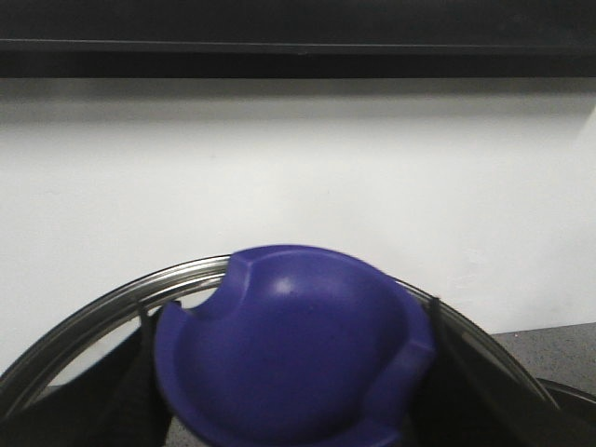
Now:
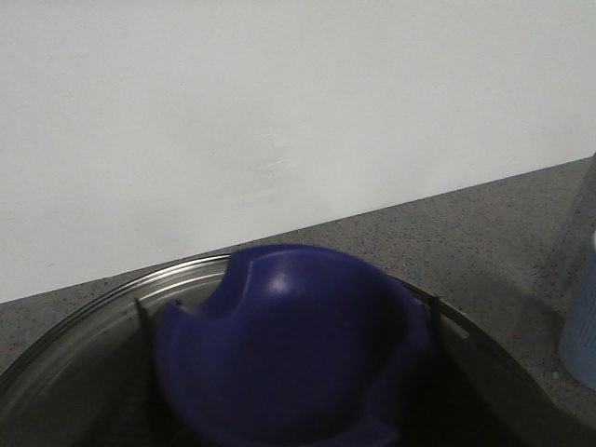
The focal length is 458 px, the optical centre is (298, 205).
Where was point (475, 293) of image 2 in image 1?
out of view
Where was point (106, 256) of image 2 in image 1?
hidden
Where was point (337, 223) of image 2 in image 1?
[514, 335]
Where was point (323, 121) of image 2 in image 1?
[514, 246]
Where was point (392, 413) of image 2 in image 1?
on the gripper
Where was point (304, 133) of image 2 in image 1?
[496, 254]
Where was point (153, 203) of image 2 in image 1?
hidden
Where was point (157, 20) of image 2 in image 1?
[401, 169]
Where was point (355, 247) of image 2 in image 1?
[535, 361]
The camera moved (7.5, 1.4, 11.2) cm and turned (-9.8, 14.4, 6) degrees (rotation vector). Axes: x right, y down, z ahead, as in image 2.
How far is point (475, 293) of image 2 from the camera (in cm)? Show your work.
In image 1: out of view, so can't triangulate
Depth by eye ~ 41.2 cm
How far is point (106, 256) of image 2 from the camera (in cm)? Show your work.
In image 1: hidden, so can't triangulate
Depth by eye ~ 39.0 cm
